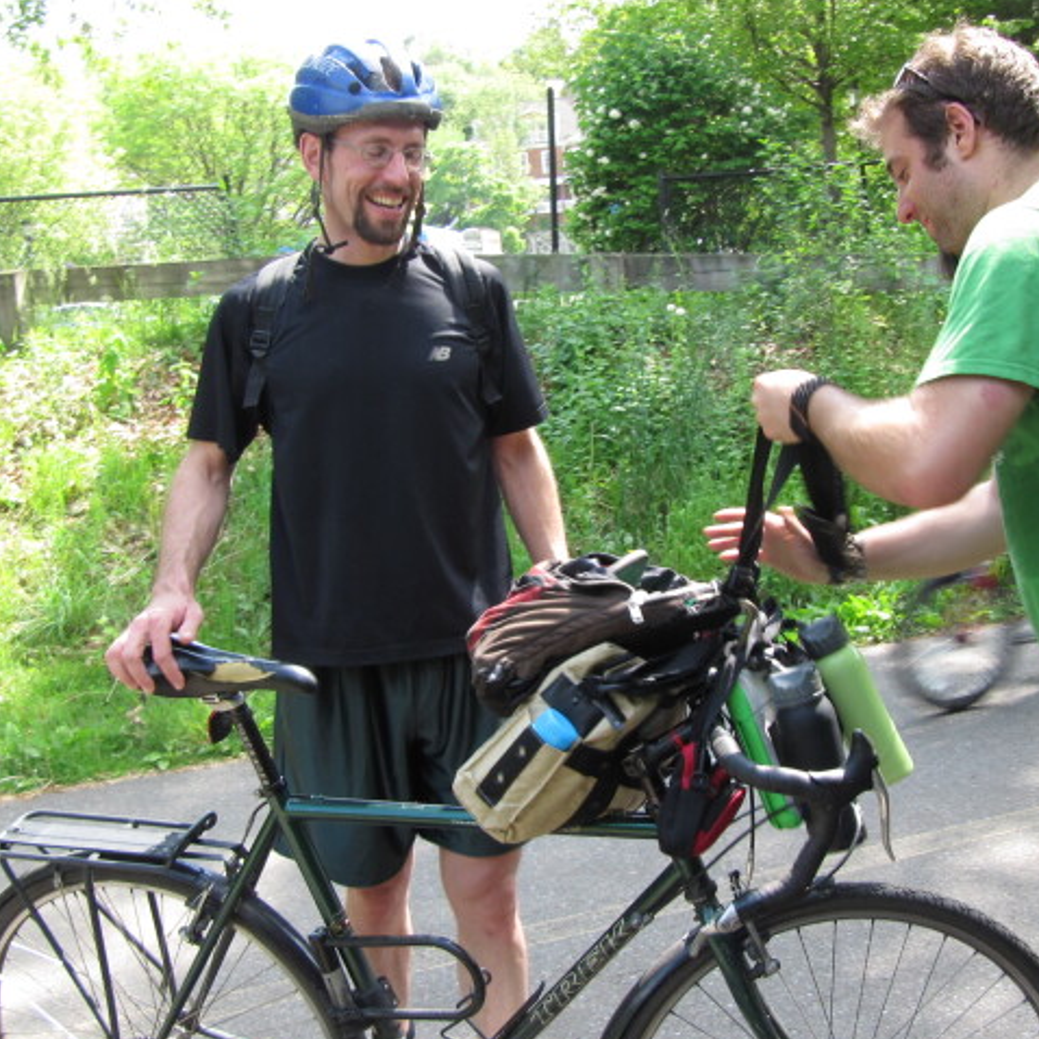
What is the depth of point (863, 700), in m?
2.10
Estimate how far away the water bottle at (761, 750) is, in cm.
218.2
